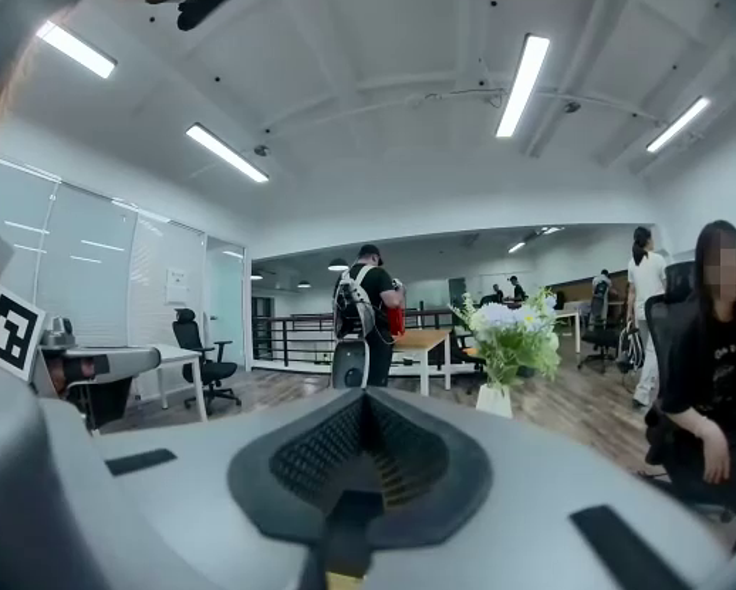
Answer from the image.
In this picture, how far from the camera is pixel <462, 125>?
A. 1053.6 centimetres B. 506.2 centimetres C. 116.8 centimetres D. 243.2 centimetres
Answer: D
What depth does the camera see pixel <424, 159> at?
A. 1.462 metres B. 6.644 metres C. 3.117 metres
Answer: C
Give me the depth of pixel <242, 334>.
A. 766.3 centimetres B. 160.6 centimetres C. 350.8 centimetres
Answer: C
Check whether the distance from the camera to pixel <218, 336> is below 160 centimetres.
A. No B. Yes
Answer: A
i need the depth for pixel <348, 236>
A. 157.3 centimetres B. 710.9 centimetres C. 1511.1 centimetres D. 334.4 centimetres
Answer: D
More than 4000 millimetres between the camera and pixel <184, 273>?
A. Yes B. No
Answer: B
